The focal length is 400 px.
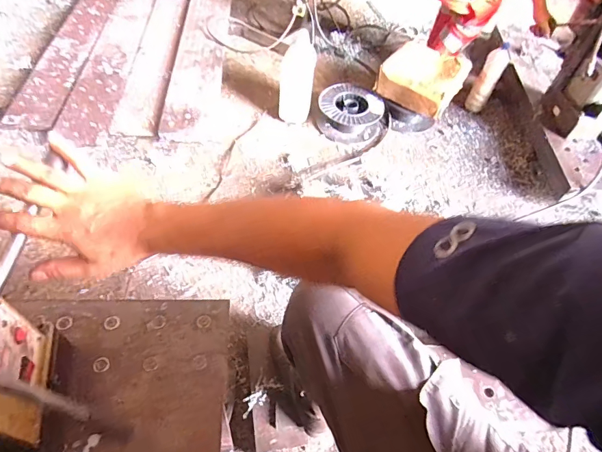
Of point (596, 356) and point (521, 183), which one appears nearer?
point (596, 356)

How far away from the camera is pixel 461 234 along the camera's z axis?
0.815ft

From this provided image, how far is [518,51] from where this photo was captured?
1.987 metres

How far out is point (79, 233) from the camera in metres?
0.417

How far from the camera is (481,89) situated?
1810 mm

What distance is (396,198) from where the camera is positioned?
1494mm

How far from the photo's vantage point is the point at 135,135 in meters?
1.587

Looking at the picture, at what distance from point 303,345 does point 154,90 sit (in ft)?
4.942

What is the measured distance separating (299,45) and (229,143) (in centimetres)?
50.6

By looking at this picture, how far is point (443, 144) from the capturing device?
1.755m

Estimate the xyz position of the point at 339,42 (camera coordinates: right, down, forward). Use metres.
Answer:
(0.202, -0.957, 2.125)

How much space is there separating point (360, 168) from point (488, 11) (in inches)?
33.44

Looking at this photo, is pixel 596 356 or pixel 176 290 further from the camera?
pixel 176 290

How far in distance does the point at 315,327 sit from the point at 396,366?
0.357ft

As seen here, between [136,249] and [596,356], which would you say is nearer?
[596,356]

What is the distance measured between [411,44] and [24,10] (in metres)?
2.098

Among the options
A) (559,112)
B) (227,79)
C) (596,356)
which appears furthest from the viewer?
(227,79)

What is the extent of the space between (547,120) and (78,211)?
6.101 feet

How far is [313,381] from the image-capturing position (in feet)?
1.673

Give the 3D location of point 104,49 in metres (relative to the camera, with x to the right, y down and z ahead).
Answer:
(-0.929, -0.832, 1.920)

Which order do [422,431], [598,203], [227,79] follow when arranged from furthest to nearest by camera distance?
[227,79]
[598,203]
[422,431]

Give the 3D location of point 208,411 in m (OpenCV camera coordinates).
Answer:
(-0.149, 0.299, 0.643)

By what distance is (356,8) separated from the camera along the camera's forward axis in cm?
248.4
